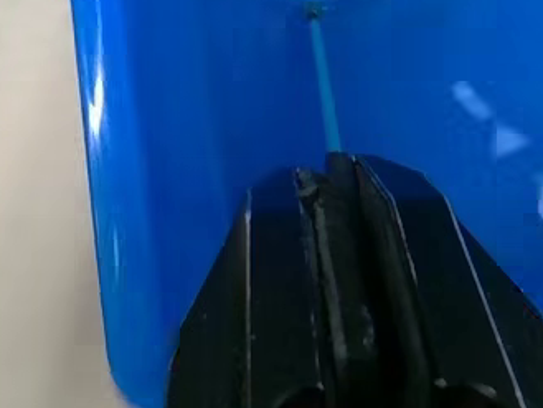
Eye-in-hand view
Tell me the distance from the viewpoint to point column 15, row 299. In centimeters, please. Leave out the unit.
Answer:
19.8
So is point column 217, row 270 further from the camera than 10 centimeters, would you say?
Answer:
No.
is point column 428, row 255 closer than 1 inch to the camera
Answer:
No.
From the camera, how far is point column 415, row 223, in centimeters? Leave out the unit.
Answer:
6.8
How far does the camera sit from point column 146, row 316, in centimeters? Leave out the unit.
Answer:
9.0
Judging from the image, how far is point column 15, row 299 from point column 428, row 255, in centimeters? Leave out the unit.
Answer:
16.5
